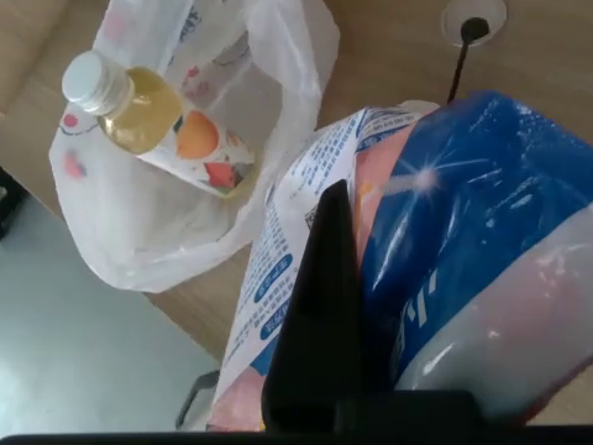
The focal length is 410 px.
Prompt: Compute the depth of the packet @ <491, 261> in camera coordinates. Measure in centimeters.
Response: 6.2 cm.

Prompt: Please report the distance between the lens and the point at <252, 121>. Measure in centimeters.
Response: 42.1 cm.

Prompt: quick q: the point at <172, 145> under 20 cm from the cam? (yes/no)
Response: No.

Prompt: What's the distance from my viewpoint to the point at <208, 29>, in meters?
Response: 0.401 m.

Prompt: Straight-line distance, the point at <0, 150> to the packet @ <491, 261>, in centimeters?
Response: 72.7 cm.

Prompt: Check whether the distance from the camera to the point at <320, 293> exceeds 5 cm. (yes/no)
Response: Yes.

